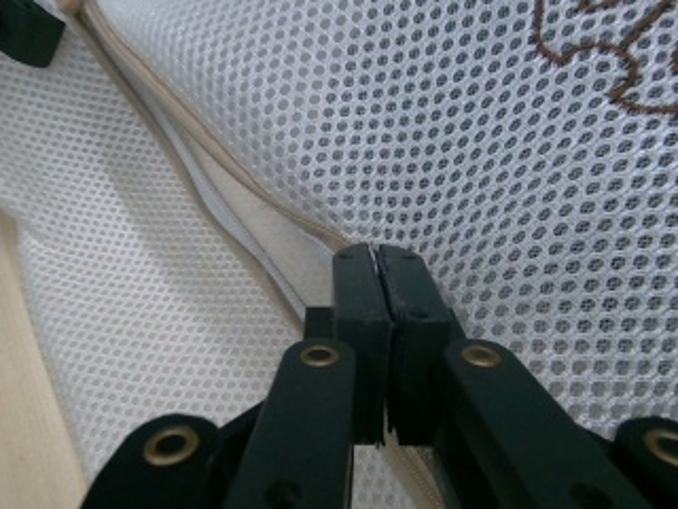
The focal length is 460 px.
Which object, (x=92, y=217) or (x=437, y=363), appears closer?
(x=437, y=363)

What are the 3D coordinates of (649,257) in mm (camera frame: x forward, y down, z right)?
(91, 1, 61)

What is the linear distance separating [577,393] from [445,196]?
5.5 cm

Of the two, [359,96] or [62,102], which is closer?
[359,96]

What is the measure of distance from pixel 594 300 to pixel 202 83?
136 mm

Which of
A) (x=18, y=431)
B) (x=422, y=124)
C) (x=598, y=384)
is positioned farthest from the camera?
(x=18, y=431)

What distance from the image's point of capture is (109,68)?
18.7 centimetres

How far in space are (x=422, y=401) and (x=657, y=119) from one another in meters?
0.073

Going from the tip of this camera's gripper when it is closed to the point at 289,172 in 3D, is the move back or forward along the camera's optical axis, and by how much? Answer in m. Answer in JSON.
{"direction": "forward", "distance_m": 0.030}

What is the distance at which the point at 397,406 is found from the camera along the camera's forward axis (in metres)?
0.080

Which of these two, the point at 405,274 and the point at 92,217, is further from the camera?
the point at 92,217

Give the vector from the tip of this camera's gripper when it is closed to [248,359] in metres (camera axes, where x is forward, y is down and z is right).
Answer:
(0.040, 0.028, -0.037)

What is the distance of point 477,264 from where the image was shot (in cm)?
11.1

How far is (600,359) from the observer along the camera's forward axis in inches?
3.71

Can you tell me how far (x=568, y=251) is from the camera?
0.314 feet

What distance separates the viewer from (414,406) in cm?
7.9

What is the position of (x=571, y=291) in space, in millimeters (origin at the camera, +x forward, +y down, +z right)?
(96, 8, 48)

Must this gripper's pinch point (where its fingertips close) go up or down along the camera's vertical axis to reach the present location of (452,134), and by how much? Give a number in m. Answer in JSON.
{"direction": "up", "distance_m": 0.038}

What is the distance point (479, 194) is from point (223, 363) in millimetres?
98

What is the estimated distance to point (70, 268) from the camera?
17.3 cm

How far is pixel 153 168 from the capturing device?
18.4cm

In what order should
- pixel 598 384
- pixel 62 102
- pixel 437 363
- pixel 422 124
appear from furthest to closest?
pixel 62 102 → pixel 422 124 → pixel 598 384 → pixel 437 363

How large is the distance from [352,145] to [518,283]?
62mm

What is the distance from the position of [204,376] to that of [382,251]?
0.082 metres

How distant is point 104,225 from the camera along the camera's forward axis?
0.178 metres

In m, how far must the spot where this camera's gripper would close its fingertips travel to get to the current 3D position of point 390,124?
0.050

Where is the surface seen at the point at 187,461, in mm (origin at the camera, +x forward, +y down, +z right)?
(55, 25, -18)
